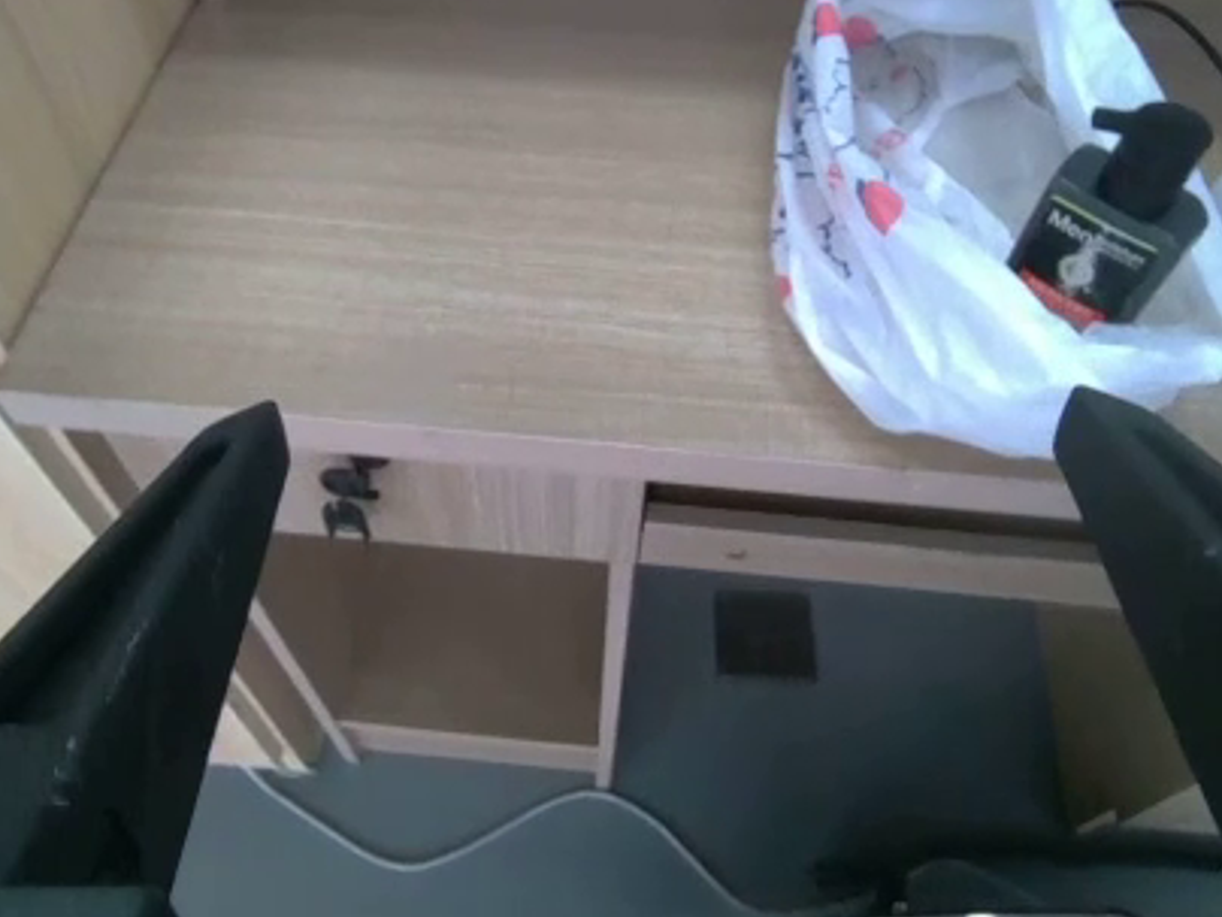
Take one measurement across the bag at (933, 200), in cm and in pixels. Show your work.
True size ≈ 21.0 cm
Edges: (778, 278), (1157, 88)
Size in pixels = √((1157 − 778)² + (278 − 88)²) = 424 px
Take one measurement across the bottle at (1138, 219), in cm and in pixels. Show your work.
True size ≈ 5.8 cm
Edges: (1060, 172), (1184, 248)
Size in pixels = √((1184 − 1060)² + (248 − 172)²) = 145 px
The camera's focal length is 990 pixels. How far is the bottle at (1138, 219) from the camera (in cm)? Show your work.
Distance from the camera = focal length × true size ÷ size in pixels = 990 × 5.8 ÷ 145 = 39.6 cm
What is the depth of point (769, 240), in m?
0.531
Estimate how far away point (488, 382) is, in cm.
47.3
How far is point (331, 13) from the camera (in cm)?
63.3
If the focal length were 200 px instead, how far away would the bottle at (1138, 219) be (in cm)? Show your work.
Distance from the camera = focal length × true size ÷ size in pixels = 200 × 5.8 ÷ 145 = 8.0 cm
